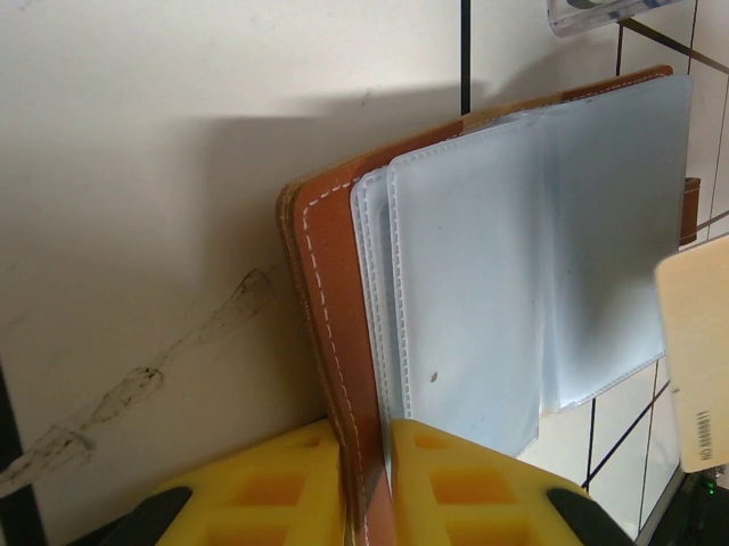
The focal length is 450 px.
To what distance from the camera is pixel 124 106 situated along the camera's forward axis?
0.06 meters

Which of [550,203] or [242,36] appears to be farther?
[550,203]

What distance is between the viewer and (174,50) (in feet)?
0.21

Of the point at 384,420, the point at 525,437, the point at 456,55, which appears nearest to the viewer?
the point at 384,420

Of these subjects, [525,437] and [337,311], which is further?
[525,437]

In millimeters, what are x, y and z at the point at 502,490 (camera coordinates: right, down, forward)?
(21, 32, 66)

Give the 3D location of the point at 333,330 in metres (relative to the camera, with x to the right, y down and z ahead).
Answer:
(-0.005, 0.009, 0.070)

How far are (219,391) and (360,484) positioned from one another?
0.03m

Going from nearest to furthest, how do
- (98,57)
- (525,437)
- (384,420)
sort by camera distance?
(98,57) < (384,420) < (525,437)

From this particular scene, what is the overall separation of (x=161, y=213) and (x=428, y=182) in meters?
0.04

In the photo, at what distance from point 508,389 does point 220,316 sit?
76mm

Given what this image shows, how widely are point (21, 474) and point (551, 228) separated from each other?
0.11 m

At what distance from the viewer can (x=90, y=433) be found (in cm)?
6.3

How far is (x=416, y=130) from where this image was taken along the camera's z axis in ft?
0.33

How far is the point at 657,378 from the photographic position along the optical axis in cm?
27.8

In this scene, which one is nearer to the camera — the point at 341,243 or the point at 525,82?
the point at 341,243

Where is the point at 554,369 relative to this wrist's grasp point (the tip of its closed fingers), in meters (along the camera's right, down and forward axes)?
(0.053, -0.008, 0.033)

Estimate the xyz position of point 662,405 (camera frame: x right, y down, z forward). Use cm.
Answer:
(20.0, 8.7, 29.8)

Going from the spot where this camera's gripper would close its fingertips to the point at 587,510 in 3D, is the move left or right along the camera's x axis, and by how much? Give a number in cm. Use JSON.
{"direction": "right", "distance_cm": 2.8}

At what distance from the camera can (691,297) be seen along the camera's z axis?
9.7 centimetres

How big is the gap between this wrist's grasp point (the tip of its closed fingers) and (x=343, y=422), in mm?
20

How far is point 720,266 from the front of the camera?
0.09 m

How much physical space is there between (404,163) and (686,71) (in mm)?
241

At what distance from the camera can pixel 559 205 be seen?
113 mm

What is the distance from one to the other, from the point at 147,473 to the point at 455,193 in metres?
0.07

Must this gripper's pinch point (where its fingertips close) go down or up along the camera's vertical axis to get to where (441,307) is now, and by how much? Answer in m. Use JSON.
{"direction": "up", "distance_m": 0.028}

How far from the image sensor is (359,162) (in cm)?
7.0
